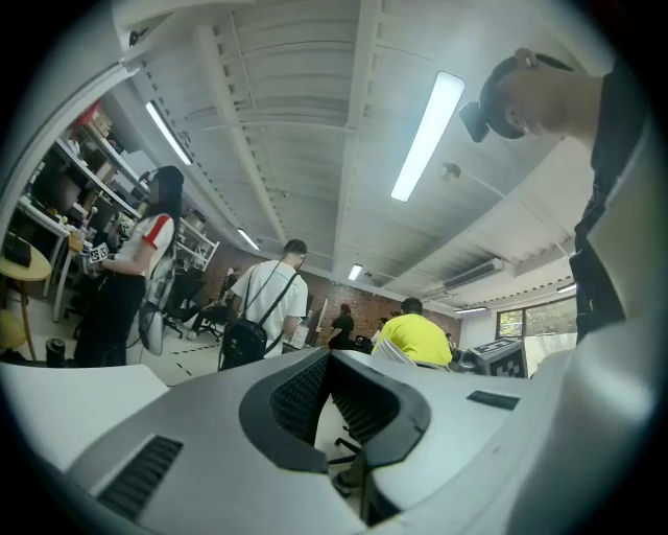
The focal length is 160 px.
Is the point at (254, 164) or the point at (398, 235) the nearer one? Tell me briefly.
It's the point at (254, 164).
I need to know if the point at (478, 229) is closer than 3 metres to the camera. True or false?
True.
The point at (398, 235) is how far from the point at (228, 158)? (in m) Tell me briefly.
roughly 3.26 metres
